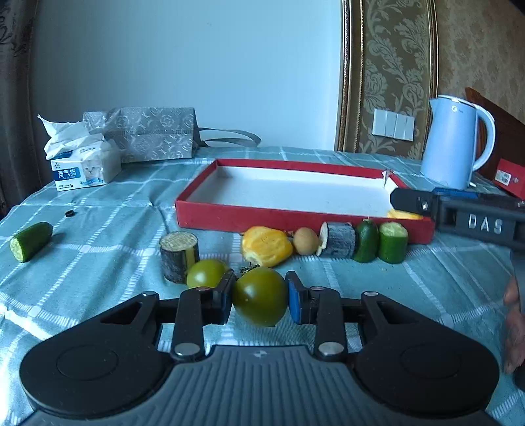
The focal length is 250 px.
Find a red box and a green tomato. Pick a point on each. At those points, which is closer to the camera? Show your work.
Red box: at (236, 196), depth ≈ 35.3 cm
Green tomato: at (259, 295), depth ≈ 12.4 cm
Comparison: 12.4 < 35.3
Closer: green tomato
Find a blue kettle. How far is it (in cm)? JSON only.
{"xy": [449, 163], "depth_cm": 46.6}
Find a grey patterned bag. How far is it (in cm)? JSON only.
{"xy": [144, 133], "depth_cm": 48.5}
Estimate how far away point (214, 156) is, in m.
0.55
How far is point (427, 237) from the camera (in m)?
0.25
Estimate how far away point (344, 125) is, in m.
0.69
